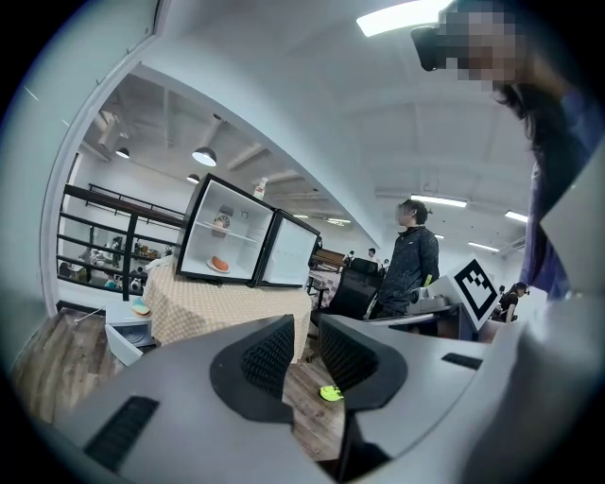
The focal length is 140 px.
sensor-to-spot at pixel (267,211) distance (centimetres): 81
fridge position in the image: (232,242)
